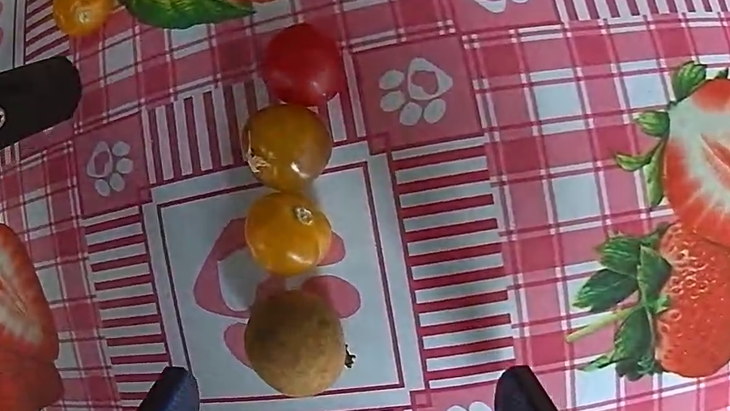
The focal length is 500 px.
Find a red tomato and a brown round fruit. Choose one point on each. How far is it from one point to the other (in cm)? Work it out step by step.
Red tomato: at (303, 62), depth ≈ 11.6 cm
Brown round fruit: at (297, 342), depth ≈ 11.6 cm
Difference across the image ≈ 6.7 cm
Depth difference = 11.6 − 11.6 = 0.0 cm
Distance = √(difference across the image² + depth difference²) = √(6.7² + 0.0²) = 6.7 cm
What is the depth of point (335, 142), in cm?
13.2
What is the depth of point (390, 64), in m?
0.13
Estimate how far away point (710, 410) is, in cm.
11.4
